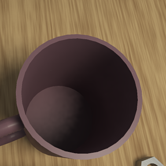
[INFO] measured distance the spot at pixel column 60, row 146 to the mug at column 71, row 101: 4.8 cm.
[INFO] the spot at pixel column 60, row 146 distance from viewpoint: 22.5 cm.
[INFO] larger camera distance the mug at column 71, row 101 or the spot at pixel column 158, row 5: The spot at pixel column 158, row 5.
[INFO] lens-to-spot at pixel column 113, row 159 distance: 23.7 cm.
